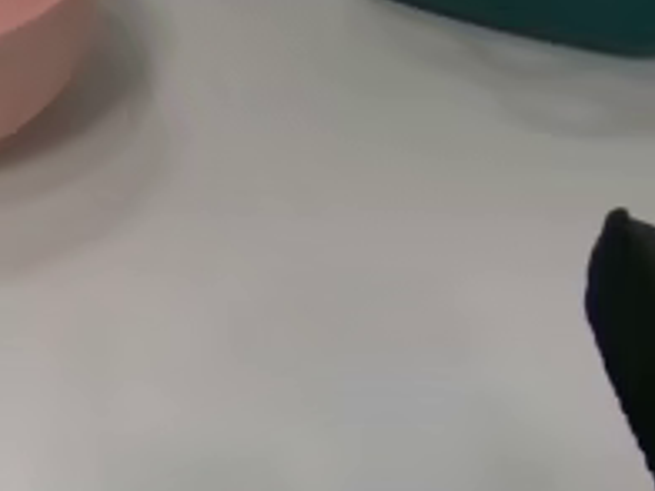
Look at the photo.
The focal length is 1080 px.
Operator: What depth does the camera see the point at (506, 432) at?
(1) 13 inches
(2) 2 inches
(3) 7 inches
(4) 3 inches
Robot: 1
Operator: Range to the point at (115, 65)?
(1) 181 inches
(2) 38 inches
(3) 18 inches
(4) 83 inches
Robot: 3
Operator: What's the depth of the point at (95, 205) in this frame?
(1) 9 inches
(2) 25 inches
(3) 15 inches
Robot: 3
Operator: Is the point at (609, 172) more distant from the camera than 20 inches?
(1) Yes
(2) No
Robot: 2
Operator: What depth would a depth sensor at the camera report for the point at (639, 51)?
(1) 18 inches
(2) 9 inches
Robot: 1
